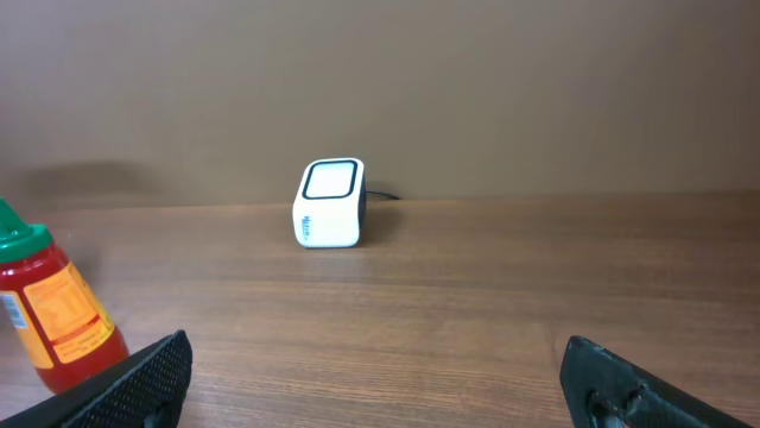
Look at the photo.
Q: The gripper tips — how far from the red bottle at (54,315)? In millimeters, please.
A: The gap from the gripper tips to the red bottle at (54,315) is around 318 mm.
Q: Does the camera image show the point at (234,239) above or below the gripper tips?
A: In the camera image, the point at (234,239) is above the gripper tips.
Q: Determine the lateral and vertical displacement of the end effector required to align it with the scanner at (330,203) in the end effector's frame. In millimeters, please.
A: To center the scanner at (330,203) on the tool axis, the gripper moves 63 mm left and 129 mm down.
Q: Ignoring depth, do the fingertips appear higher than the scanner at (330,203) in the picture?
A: No.
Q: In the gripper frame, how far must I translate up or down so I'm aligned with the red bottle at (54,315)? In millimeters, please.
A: The up/down move of the end effector in its own frame that lines it up with the red bottle at (54,315) is 122 mm down.
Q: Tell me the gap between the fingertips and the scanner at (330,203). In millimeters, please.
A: The scanner at (330,203) is located 420 mm from the end effector's fingertips.
